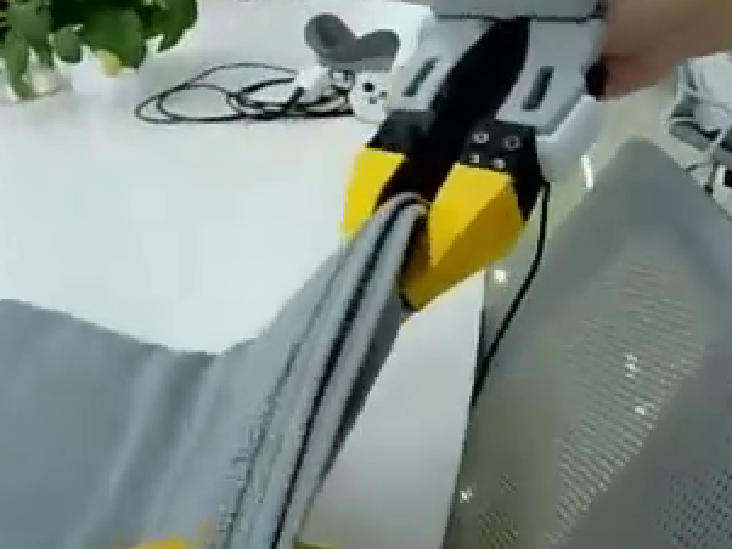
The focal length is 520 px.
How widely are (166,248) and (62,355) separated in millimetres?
139

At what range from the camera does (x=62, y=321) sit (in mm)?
302

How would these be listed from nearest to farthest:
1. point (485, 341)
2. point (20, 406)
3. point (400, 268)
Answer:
1. point (400, 268)
2. point (20, 406)
3. point (485, 341)

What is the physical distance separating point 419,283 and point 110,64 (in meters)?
0.675

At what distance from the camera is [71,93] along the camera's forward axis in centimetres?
71.0

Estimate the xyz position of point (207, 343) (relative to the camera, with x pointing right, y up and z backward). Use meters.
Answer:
(-0.103, -0.045, -0.323)

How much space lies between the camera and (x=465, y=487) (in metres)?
0.267

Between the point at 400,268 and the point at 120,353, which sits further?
the point at 120,353

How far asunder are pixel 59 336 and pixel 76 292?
2.40 inches

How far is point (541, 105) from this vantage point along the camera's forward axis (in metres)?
0.165

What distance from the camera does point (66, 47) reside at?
56.1 centimetres

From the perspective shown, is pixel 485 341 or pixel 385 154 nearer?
pixel 385 154

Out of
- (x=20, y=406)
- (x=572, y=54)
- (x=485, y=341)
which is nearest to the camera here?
(x=572, y=54)

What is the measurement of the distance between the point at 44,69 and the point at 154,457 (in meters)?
0.709

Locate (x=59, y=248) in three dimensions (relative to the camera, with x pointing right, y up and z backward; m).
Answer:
(-0.259, 0.025, -0.384)

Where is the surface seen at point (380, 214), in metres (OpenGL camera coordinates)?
(0.004, 0.017, -0.151)

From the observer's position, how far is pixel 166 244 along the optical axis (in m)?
0.402

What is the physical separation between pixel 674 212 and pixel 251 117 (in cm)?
52.5

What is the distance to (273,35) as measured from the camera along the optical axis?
1042 mm

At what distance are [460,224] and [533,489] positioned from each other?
0.154 meters

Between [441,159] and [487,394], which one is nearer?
[441,159]

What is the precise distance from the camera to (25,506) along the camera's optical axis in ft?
0.667

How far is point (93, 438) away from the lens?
0.250 meters
